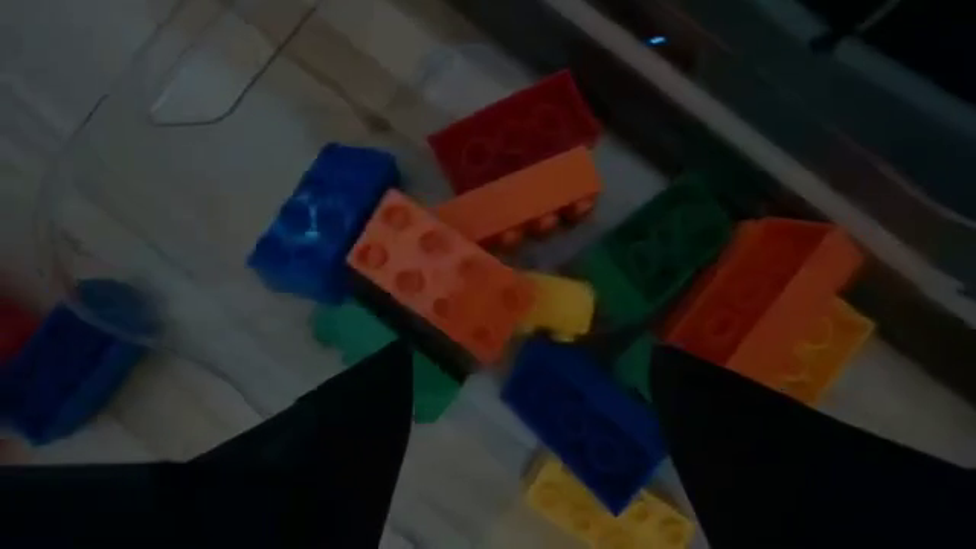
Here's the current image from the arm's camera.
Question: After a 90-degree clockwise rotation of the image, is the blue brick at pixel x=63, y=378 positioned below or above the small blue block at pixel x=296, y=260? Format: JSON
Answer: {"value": "above"}

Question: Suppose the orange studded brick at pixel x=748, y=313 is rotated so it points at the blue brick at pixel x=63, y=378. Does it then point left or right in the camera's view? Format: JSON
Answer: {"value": "left"}

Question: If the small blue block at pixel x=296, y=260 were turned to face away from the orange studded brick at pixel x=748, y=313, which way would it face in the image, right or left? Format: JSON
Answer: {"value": "left"}

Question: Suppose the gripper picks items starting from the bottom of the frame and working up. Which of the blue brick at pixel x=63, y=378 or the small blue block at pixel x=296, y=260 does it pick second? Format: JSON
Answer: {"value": "the small blue block"}

